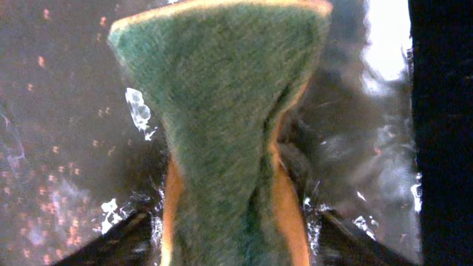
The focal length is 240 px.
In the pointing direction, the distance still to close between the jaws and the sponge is 1.1 centimeters.
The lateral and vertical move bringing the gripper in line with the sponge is 0.5 centimeters to the left and 6.1 centimeters up.
